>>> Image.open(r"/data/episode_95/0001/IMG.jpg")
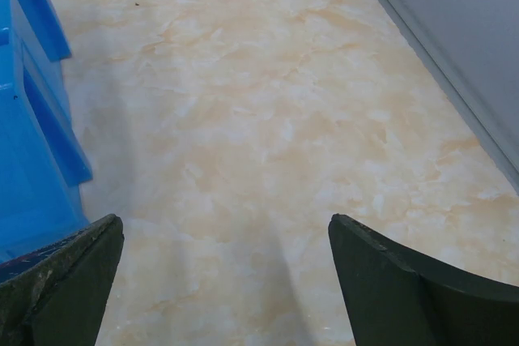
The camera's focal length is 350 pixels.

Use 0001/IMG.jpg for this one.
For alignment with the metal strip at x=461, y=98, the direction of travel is right.
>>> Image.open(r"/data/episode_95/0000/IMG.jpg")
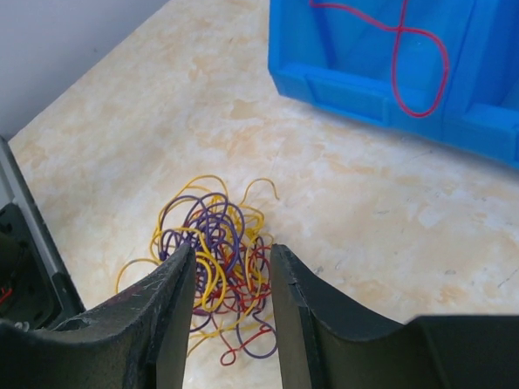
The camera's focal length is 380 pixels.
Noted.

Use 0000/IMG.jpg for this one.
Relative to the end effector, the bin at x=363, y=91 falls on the right.
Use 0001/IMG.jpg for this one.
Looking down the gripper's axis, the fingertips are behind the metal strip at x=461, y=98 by 16 centimeters.
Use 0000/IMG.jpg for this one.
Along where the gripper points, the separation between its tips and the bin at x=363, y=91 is 16 centimeters.
